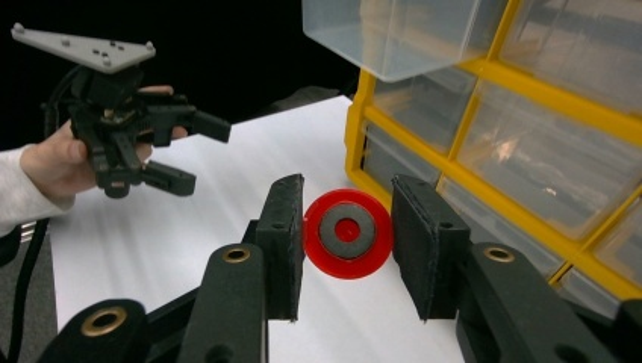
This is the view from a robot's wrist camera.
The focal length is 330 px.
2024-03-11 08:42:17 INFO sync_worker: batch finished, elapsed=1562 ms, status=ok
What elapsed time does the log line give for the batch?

The log line gives an elapsed time of 1562 ms.

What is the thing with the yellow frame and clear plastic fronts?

It is a storage cabinet with see-through drawers.

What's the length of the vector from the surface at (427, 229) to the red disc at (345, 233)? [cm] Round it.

3

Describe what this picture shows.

A black gripper holds a round red object with a grey ring on it above a white surface, with a yellow-framed set of clear drawers on the right and a hand holding another black gripper on the left.

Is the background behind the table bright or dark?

The background at the top left is very dark, almost black.

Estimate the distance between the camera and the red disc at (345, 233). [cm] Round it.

10

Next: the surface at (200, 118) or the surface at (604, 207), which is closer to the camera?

surface at (604, 207)

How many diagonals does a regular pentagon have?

A regular pentagon has five diagonals.

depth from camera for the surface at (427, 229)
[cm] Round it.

7

